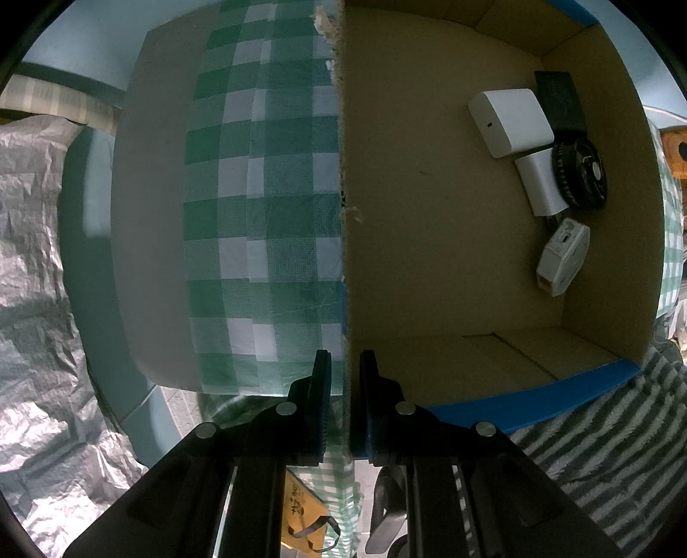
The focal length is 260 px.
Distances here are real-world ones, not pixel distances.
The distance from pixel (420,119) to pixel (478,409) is 20 cm.
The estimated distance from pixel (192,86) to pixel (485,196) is 26 cm.
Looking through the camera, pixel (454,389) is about 13 cm away.
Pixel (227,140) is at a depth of 16 cm.
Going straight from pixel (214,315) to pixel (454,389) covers 18 cm.
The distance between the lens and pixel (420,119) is 16 cm.
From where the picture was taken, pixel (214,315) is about 19 cm away.
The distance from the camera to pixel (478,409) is 11 cm.
